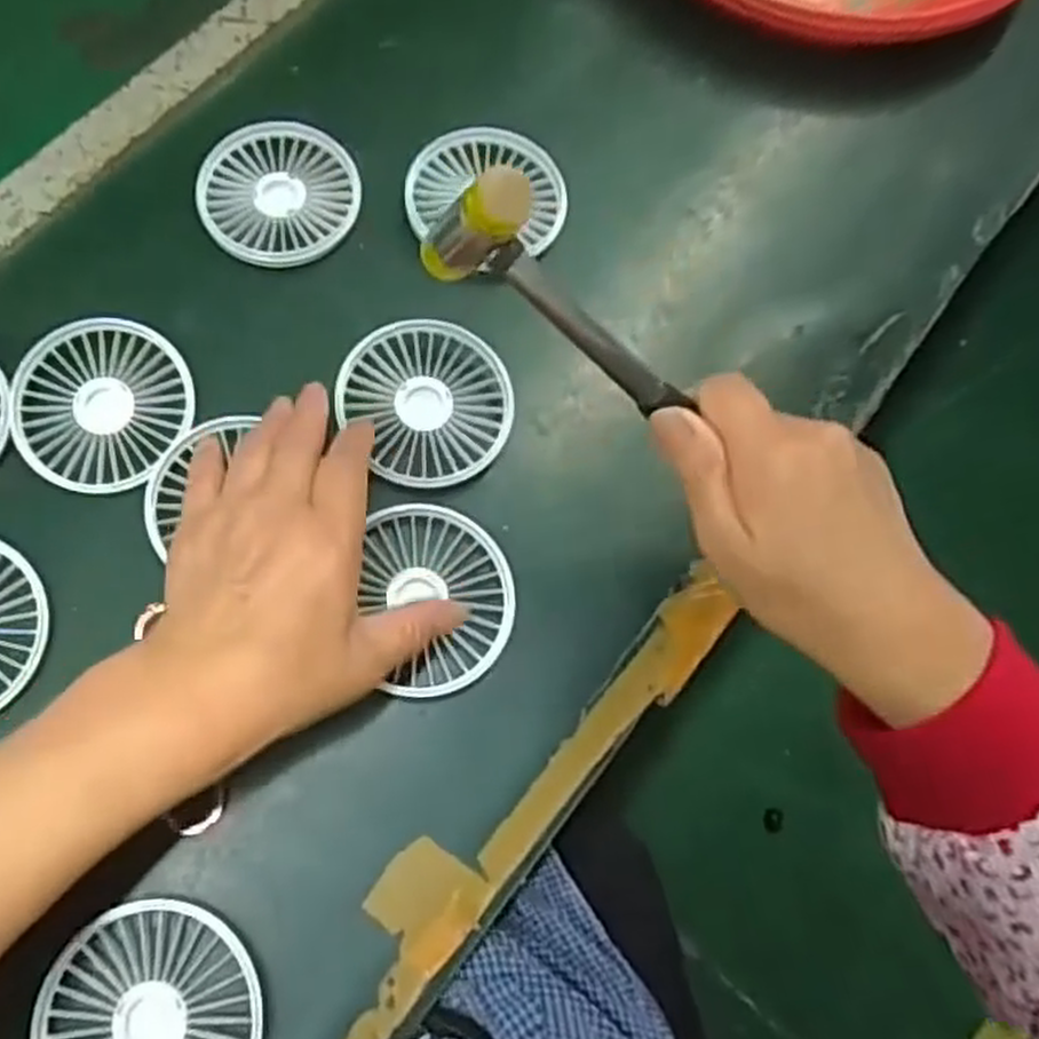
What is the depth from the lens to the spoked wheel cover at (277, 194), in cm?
49.7
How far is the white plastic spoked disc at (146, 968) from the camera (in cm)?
36.1
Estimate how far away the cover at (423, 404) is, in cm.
45.2
